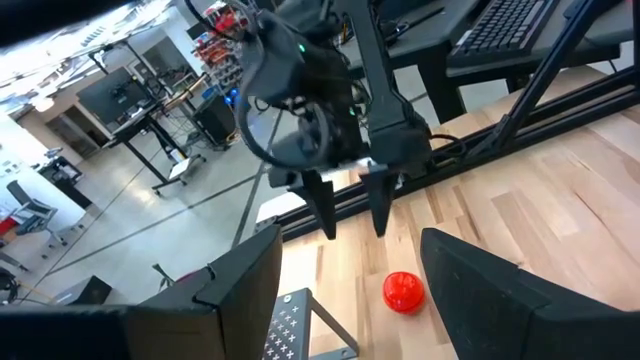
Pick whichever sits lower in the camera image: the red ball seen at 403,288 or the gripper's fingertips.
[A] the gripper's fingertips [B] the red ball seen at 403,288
B
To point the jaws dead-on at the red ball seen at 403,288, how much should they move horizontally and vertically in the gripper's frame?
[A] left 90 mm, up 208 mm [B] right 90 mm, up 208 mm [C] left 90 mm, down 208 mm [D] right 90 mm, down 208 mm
D
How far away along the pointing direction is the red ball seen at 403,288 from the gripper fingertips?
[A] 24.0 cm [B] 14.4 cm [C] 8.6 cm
A
